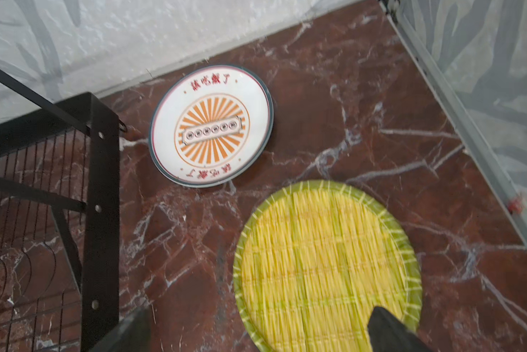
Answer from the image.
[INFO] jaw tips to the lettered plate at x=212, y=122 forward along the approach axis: 284 millimetres
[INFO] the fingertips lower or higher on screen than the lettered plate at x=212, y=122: Lower
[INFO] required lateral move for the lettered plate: Left
